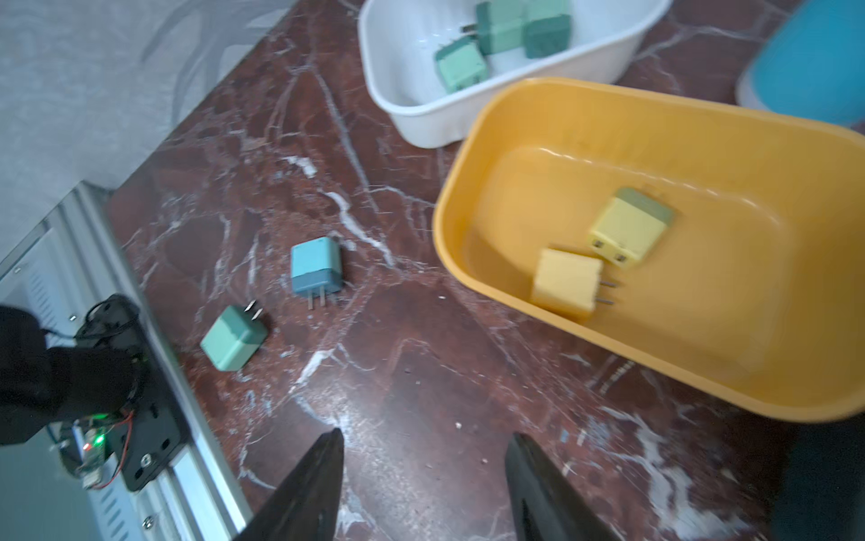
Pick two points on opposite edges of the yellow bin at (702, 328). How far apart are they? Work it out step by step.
True span ≈ 16.4 cm
Opposite edges: (640, 364), (687, 99)
Span in pixels = √((687 − 640)² + (364 − 99)²) = 269 px
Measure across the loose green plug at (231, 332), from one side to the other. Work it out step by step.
True span ≈ 4.6 cm
Opposite edges: (216, 320), (255, 352)
Span in pixels = √((255 − 216)² + (352 − 320)²) = 50 px
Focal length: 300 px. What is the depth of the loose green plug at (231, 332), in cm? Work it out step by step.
Distance from the camera = focal length × true span ÷ span in pixels = 300 × 4.6 ÷ 50 = 27.6 cm
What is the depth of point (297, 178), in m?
0.348
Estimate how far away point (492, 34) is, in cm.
30.3
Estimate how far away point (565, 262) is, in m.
0.225
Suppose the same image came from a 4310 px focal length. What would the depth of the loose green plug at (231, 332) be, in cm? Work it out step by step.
Distance from the camera = focal length × true span ÷ span in pixels = 4310 × 4.6 ÷ 50 = 396.5 cm
